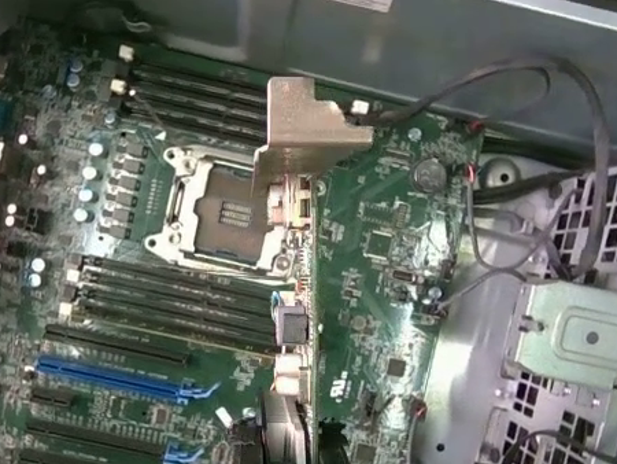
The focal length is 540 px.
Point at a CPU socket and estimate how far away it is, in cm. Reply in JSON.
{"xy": [218, 231], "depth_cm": 33.5}
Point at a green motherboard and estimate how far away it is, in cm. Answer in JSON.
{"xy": [124, 358], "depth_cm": 33.9}
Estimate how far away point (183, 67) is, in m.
0.33
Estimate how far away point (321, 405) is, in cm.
34.5
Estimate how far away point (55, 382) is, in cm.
34.0
